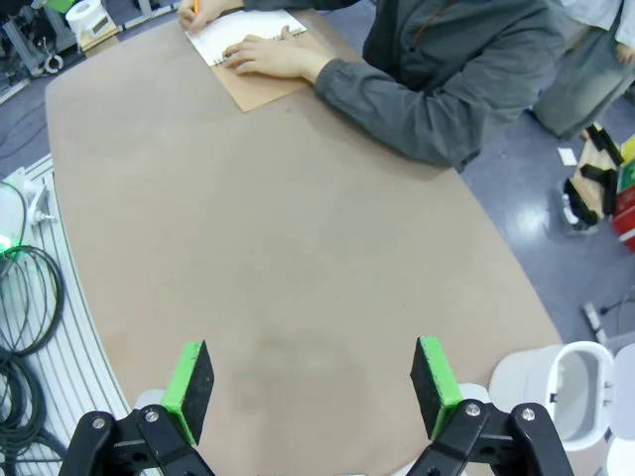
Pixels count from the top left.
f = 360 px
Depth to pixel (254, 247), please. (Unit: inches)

around 18.9in

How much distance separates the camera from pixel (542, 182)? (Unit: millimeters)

around 1636mm

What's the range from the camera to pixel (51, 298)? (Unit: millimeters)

around 563mm

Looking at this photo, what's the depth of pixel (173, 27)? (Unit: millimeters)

around 617mm

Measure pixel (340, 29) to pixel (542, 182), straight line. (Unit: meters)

around 1.412m

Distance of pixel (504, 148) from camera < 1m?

no

